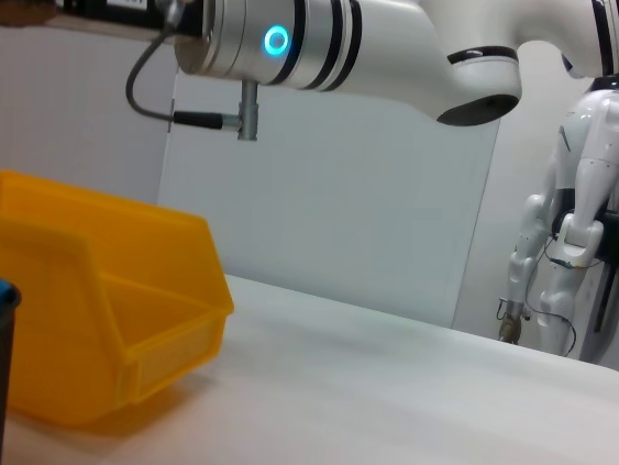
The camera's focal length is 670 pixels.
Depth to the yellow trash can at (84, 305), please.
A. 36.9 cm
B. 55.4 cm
A
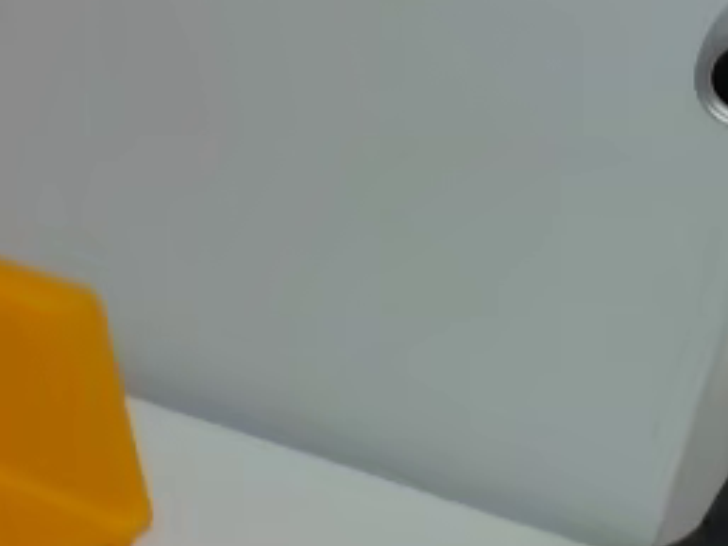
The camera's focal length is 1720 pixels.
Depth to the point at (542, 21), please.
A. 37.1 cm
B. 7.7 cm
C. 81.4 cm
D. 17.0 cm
C
